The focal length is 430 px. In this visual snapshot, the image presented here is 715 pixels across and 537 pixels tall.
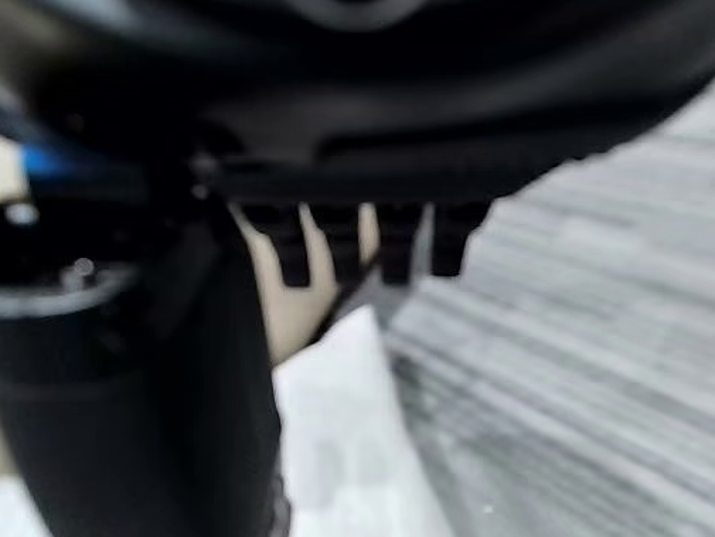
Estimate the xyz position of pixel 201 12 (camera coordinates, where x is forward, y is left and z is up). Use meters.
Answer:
(0.046, 0.016, 0.026)

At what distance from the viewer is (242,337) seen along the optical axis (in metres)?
0.080

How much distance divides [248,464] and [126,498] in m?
0.022

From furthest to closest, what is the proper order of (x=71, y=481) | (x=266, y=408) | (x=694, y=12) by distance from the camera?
(x=266, y=408) → (x=71, y=481) → (x=694, y=12)

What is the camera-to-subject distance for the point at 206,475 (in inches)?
2.94

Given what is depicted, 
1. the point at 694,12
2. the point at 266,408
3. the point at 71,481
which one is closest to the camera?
the point at 694,12

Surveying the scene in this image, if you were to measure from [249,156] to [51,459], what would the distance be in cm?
5.3

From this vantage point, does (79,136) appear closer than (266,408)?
Yes

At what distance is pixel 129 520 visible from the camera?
72 mm

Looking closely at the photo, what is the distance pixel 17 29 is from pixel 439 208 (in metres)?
0.080

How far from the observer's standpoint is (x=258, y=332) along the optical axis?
86 millimetres

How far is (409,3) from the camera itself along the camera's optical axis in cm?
4.5

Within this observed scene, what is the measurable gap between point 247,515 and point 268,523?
13mm

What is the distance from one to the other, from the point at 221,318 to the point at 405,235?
0.201ft

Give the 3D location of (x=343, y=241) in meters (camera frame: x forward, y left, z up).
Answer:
(0.126, 0.004, 0.008)

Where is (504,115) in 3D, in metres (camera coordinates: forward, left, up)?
(0.053, -0.019, 0.019)

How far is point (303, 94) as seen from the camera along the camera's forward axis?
5.2 centimetres

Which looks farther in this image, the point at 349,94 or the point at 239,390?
the point at 239,390

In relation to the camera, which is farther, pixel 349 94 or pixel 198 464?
pixel 198 464

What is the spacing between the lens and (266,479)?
9.3 cm

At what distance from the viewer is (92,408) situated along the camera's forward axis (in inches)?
2.45

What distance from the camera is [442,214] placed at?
0.106 metres
